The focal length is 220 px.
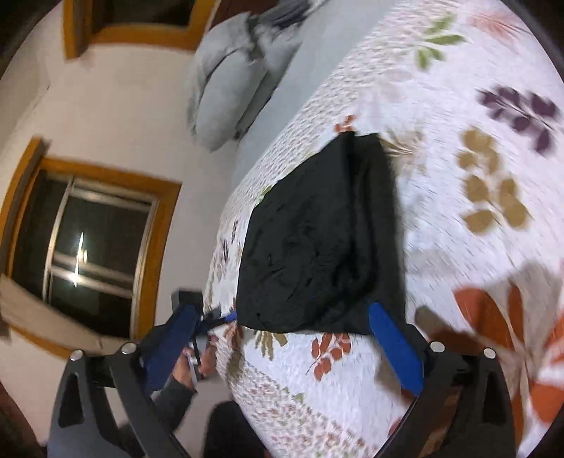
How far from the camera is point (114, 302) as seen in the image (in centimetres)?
123.8

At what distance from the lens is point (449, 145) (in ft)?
0.457

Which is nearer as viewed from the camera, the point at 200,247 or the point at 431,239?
the point at 431,239

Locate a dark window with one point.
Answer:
(94, 253)

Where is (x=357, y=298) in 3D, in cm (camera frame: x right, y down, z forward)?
(6.5, 5.1, 17.3)

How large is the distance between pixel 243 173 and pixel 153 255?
1014 millimetres

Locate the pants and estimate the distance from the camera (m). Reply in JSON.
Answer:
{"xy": [317, 239], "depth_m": 0.197}

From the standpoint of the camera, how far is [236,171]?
3.661 ft

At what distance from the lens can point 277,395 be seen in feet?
0.953

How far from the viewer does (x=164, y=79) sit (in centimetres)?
131.2

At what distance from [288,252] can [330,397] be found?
0.559 ft

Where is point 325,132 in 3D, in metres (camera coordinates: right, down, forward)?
(0.092, -0.219, 0.401)

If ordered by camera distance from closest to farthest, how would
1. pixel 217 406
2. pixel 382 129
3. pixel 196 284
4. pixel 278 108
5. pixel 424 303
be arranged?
1. pixel 424 303
2. pixel 382 129
3. pixel 217 406
4. pixel 278 108
5. pixel 196 284

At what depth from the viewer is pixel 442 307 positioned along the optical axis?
4.57 inches

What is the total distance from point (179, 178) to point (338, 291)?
175.5cm

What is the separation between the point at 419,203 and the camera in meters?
0.167

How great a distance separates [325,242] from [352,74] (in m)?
0.384

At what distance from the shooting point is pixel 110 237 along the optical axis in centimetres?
130.2

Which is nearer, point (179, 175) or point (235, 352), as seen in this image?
point (235, 352)
